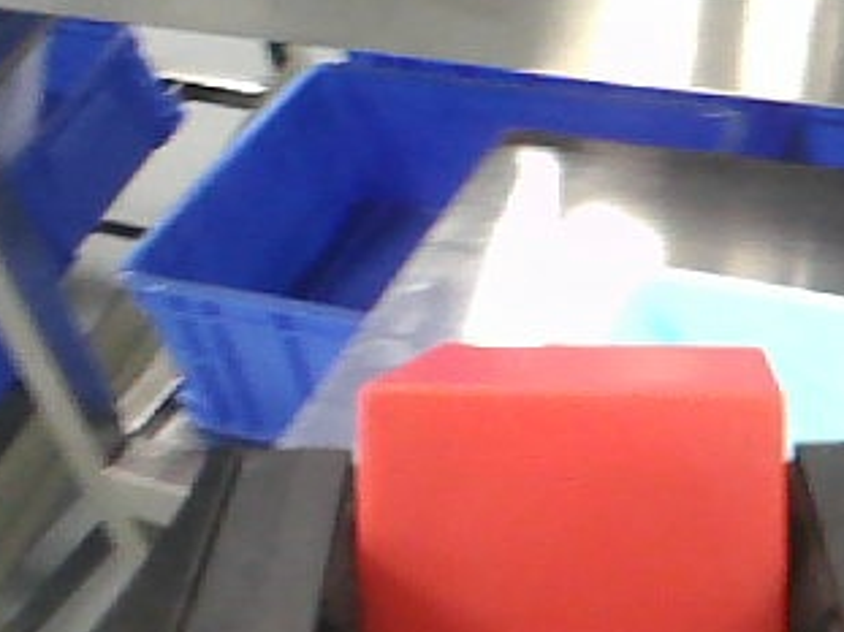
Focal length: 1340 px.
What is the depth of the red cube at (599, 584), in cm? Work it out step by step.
Real span ≈ 3.4 cm
Opposite edges: (362, 584), (785, 584)
Apparent span = 785 − 362 = 423 px
Depth = focal length × real span / apparent span = 1340 × 3.4 / 423 = 10.8 cm
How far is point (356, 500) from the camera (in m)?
0.107
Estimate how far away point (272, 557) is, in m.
0.097
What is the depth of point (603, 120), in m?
1.121
